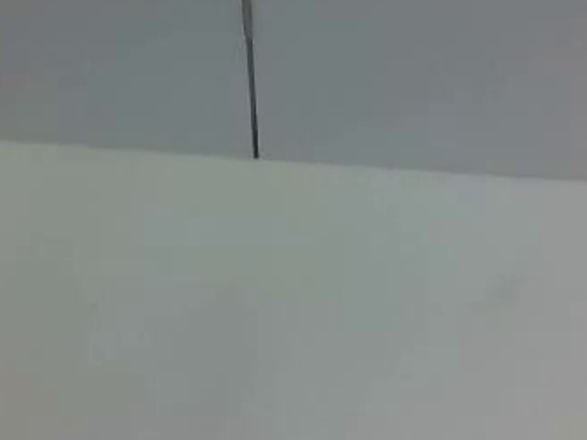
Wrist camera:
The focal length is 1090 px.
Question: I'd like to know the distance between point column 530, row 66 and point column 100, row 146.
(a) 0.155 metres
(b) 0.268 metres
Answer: (b)

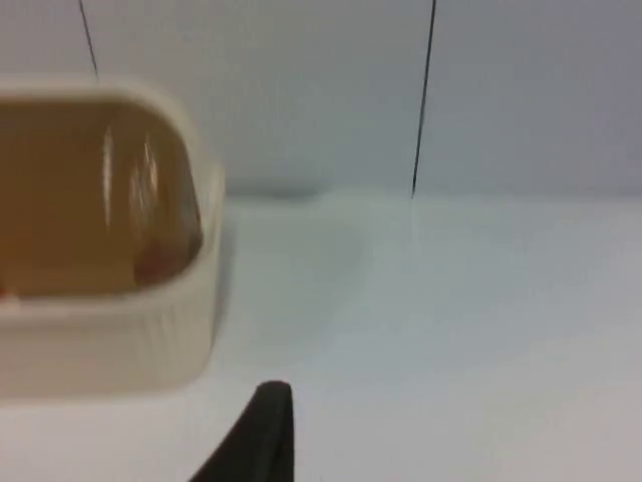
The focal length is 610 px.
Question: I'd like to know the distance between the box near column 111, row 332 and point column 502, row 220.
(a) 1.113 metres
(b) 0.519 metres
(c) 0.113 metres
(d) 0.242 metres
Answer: (b)

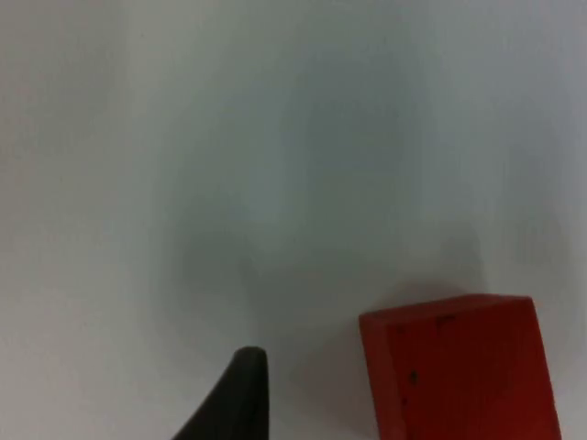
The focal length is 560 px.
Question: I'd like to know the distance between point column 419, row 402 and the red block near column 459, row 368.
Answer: 0.017 metres

